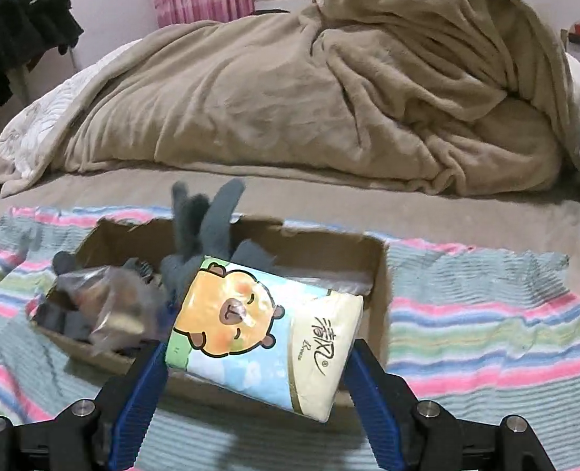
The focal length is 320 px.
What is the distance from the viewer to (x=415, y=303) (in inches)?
10.61

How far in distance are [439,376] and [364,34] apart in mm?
447

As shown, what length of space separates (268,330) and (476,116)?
45.1cm

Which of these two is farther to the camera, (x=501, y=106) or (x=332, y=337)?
(x=501, y=106)

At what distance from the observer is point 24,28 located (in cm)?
92.8

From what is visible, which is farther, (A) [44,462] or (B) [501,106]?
(B) [501,106]

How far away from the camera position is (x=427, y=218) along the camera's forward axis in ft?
1.328

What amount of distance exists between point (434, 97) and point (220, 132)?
315 mm

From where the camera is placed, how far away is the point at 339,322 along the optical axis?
10.5 centimetres

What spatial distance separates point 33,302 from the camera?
25.1 centimetres

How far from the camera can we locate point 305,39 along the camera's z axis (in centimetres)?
49.0

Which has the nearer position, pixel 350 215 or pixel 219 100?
pixel 350 215

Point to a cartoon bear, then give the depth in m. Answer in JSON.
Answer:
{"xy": [261, 329], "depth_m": 0.105}

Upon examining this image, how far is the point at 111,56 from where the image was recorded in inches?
23.20

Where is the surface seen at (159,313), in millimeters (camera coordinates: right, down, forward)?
(-89, 53, 204)

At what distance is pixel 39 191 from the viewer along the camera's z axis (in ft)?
1.723

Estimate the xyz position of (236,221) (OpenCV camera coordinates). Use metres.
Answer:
(-0.041, -0.011, 0.244)

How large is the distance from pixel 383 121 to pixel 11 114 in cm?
185.6
